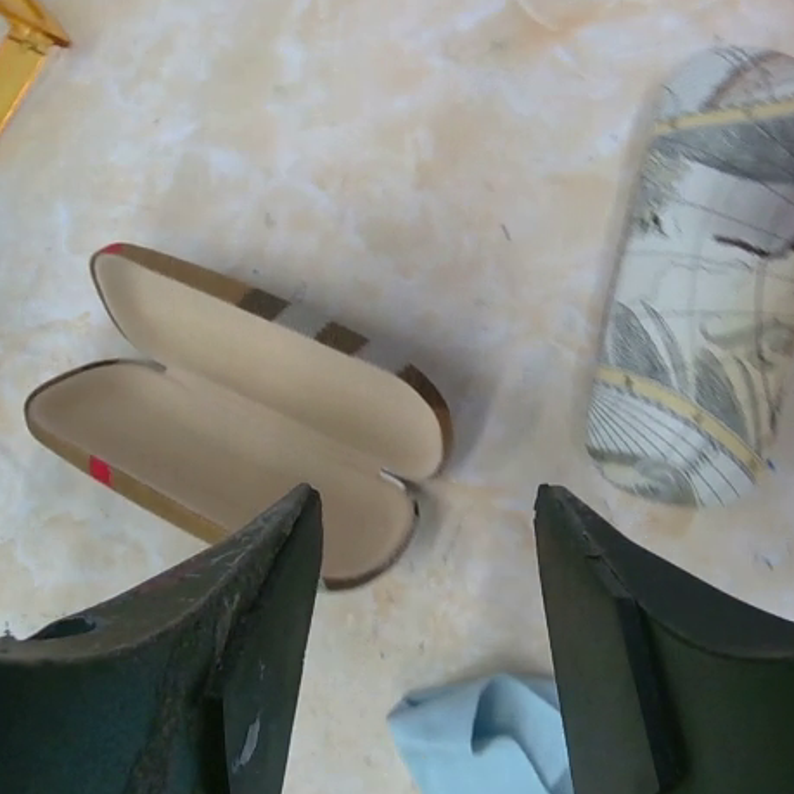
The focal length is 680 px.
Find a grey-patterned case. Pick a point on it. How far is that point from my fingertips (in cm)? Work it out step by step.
Where the fingertips would meet: at (432, 497), depth ≈ 14.9 cm
Grey-patterned case: at (718, 270), depth ≈ 21.4 cm
Ahead = object depth - fingertip depth = 21.4 - 14.9 = 6.5 cm
Right of the fingertips ≈ 8.9 cm
Down from the fingertips ≈ -6.3 cm
Straight-line distance = √(ahead² + right² + down²) = √(6.5² + 8.9² + (-6.3)²) = 12.7 cm
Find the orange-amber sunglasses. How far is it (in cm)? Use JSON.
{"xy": [9, 87], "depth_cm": 34.2}
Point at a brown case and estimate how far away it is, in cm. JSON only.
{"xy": [243, 407], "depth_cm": 29.0}
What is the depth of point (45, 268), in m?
0.324
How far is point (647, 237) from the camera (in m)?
0.222
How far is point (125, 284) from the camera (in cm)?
26.6
